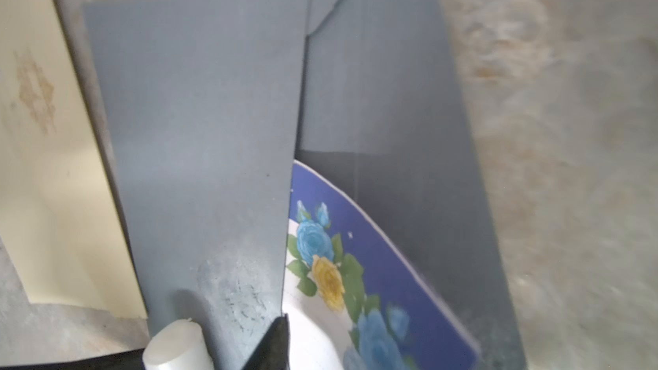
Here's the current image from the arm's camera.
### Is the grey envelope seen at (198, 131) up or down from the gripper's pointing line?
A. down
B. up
B. up

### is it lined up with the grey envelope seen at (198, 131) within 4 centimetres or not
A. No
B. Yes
A. No

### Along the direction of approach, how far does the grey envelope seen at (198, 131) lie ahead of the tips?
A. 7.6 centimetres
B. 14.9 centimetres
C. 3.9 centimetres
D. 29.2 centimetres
C. 3.9 centimetres

